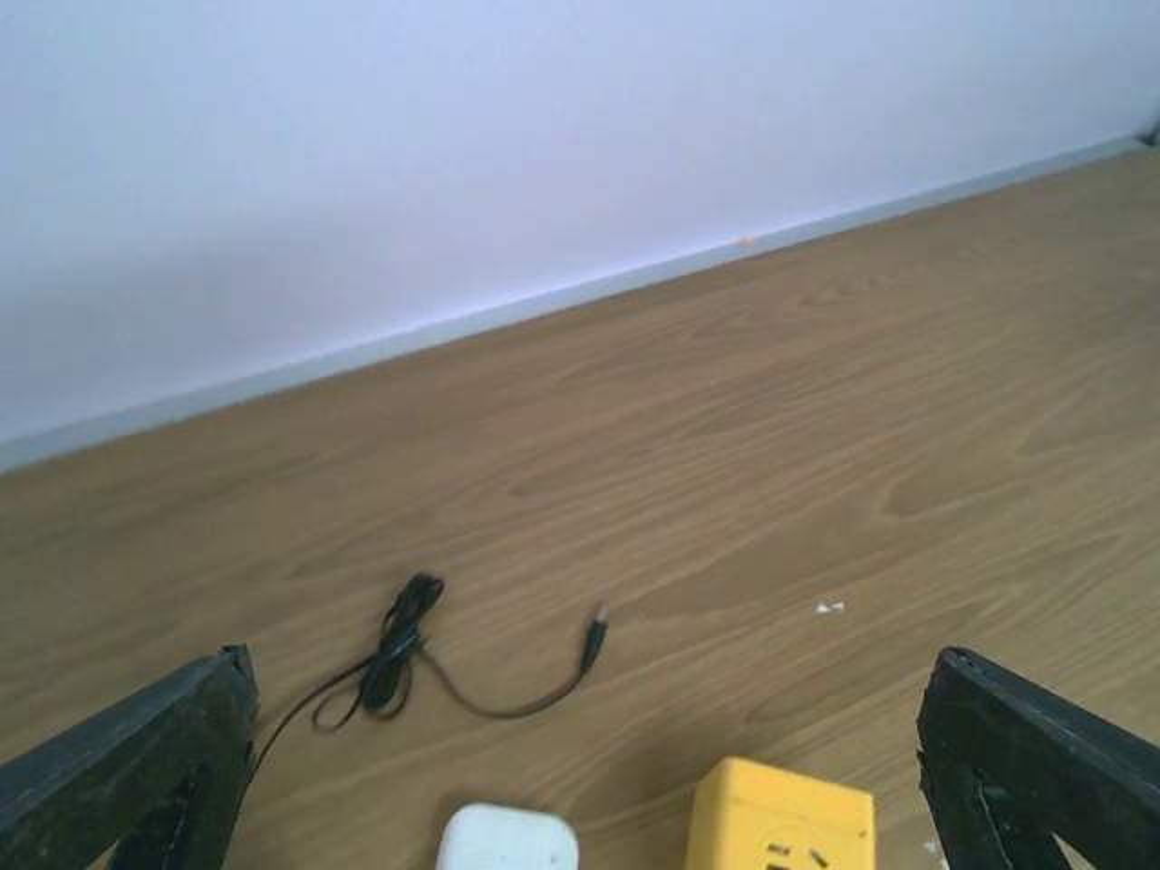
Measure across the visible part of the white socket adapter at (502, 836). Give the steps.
Physical span ≈ 5.3 cm
Endpoints: (443, 836), (573, 836)
Apparent span = 573 - 443 = 130 px
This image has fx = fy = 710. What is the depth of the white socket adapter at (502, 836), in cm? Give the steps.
Distance = focal length * physical span / apparent span = 710 * 5.3 / 130 = 28.9 cm
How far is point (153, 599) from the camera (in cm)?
35.2
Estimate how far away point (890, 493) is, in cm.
42.6
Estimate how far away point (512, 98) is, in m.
0.375
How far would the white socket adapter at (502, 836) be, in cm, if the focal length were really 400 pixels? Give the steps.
Distance = focal length * physical span / apparent span = 400 * 5.3 / 130 = 16.3 cm
